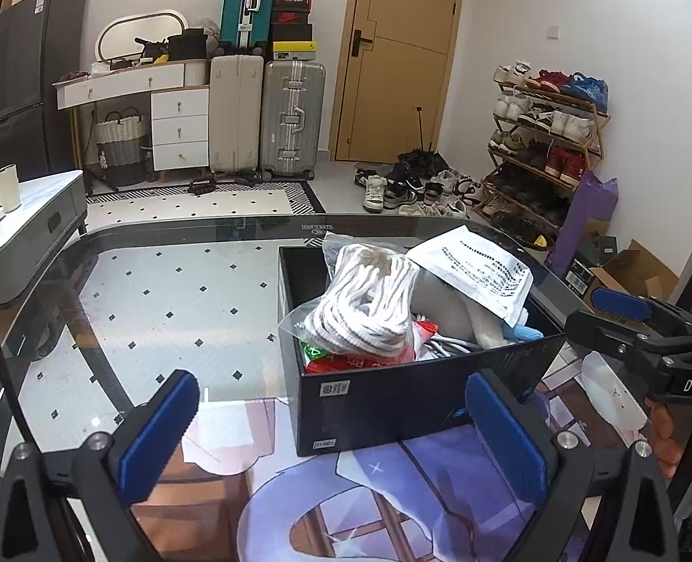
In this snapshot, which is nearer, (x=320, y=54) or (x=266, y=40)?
(x=266, y=40)

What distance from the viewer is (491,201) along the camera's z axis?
1.847 meters

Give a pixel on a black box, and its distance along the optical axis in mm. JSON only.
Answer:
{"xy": [403, 401], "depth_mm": 155}

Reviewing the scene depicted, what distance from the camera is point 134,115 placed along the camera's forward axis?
1412mm

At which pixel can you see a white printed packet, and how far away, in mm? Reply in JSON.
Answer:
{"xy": [476, 272], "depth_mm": 207}

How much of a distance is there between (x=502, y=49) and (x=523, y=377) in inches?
94.96

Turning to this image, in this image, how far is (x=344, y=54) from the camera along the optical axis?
186.7cm

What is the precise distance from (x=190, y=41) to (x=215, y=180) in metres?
0.878

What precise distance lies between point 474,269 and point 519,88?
1.754m

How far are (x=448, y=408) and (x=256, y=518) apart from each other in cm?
12.7

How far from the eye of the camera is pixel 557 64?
1.236 m

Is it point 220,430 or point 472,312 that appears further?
point 472,312

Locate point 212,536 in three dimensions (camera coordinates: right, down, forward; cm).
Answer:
(-6.7, 13.3, 11.4)

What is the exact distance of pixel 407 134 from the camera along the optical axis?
2.378 m

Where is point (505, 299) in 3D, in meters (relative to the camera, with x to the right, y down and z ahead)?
(0.102, 0.012, 0.186)

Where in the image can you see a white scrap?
[611, 396]

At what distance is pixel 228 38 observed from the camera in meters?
1.279

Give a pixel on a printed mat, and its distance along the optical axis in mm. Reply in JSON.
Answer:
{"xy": [315, 521], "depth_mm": 134}

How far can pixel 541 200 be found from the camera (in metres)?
1.437

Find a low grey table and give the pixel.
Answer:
(9, 235)

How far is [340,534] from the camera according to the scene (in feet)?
0.423

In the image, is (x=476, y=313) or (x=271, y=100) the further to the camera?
(x=271, y=100)
